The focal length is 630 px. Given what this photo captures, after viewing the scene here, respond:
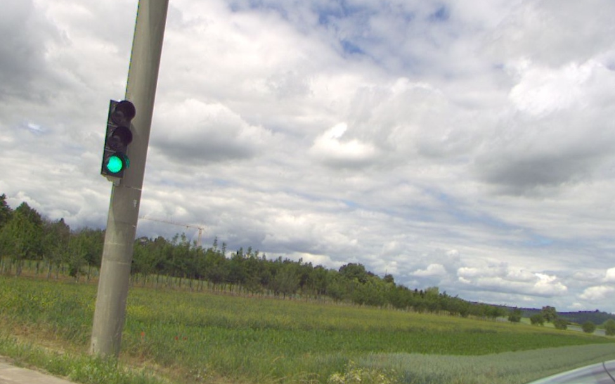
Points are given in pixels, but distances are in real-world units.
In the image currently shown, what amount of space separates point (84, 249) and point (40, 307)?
36.0 metres

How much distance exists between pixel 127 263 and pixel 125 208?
642 millimetres

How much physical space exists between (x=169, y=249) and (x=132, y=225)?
6222 centimetres

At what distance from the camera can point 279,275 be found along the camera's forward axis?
77778 mm

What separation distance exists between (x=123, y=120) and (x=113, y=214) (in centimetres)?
107

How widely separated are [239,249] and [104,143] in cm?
7261

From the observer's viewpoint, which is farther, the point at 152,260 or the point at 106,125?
the point at 152,260

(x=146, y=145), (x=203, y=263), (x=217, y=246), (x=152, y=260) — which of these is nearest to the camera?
(x=146, y=145)

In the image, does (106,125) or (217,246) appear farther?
(217,246)

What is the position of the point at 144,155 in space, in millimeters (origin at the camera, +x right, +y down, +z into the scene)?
(-1970, -420, 7510)

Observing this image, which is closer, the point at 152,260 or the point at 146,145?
the point at 146,145

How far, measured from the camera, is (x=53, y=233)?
2293 inches

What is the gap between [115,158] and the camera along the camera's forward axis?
7182 mm

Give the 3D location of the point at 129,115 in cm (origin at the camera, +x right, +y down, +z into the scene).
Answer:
(-211, -86, 735)

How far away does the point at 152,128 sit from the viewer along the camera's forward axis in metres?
7.70

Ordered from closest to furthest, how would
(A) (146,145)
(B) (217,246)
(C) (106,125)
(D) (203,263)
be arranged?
1. (C) (106,125)
2. (A) (146,145)
3. (D) (203,263)
4. (B) (217,246)

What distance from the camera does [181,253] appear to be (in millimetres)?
66337

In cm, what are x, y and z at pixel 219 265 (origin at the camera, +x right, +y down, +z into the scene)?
(-1074, 840, 7405)

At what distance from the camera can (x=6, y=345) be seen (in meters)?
8.10

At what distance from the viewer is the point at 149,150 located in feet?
25.3

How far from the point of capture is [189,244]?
2607 inches

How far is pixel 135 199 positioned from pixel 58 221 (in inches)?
2180

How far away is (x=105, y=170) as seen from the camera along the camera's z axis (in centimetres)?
712
